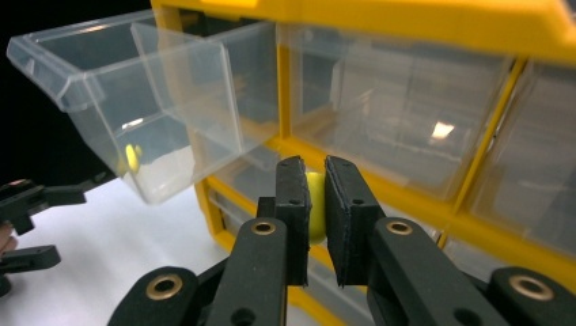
Input: What's the as-the-crow-flies distance from pixel (33, 26) to the pulled-out drawer at (129, 107)?
Output: 124.6cm
Input: Relative to the camera, is the pulled-out drawer at (129, 107) nearer than pixel (348, 140)? Answer yes or no.
Output: Yes
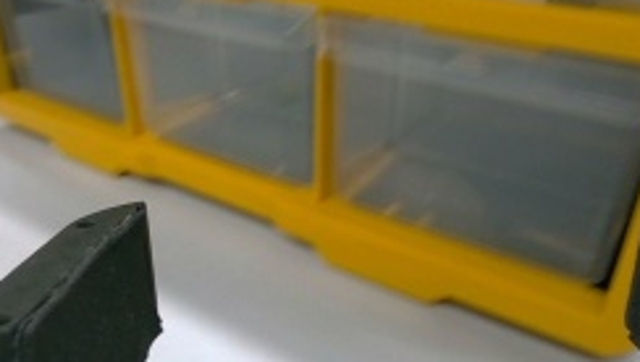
Input: What's the as-the-crow-flies distance from the organizer at (363, 77) to pixel (232, 69)?
Output: 6.9cm
Input: Relative to the camera, is the organizer at (363, 77) nearer than pixel (198, 195)? Answer yes or no.
Output: Yes
